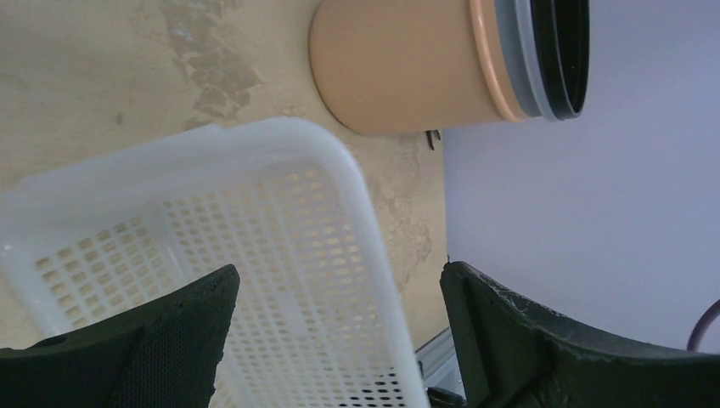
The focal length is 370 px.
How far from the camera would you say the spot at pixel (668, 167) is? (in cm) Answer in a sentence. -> The estimated depth of the spot at pixel (668, 167) from the camera is 58.2 centimeters.
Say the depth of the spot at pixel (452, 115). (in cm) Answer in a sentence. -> The depth at the spot at pixel (452, 115) is 42.4 centimeters.
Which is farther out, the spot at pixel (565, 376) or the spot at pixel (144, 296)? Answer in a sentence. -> Depth comparison of the spot at pixel (565, 376) and the spot at pixel (144, 296): the farther is the spot at pixel (144, 296).
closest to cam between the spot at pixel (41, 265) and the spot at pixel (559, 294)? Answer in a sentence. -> Comparing how far the spot at pixel (41, 265) and the spot at pixel (559, 294) are from the camera, the nearer is the spot at pixel (41, 265).
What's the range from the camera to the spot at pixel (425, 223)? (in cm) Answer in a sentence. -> Along the camera's viewing axis, the spot at pixel (425, 223) is 73.3 centimeters out.
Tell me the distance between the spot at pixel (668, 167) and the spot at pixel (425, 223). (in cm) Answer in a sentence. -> Between the spot at pixel (668, 167) and the spot at pixel (425, 223), the distance is 41.0 centimeters.
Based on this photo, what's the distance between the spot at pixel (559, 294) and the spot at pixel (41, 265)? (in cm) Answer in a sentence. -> As the crow flies, the spot at pixel (559, 294) to the spot at pixel (41, 265) is 75.7 centimeters.
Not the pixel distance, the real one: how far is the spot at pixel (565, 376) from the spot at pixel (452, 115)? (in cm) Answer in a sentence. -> Measured point to point, the spot at pixel (565, 376) and the spot at pixel (452, 115) are 39.0 centimeters apart.
